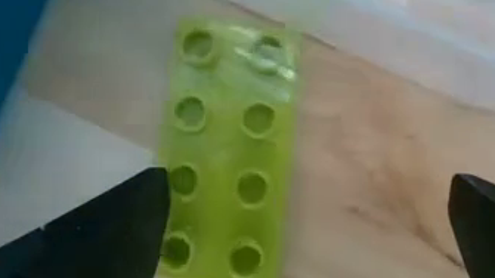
1. Determine how far the end effector tips are from the lime green brick at [226, 150]. I need it in millimeters.
The gap is 24 mm.
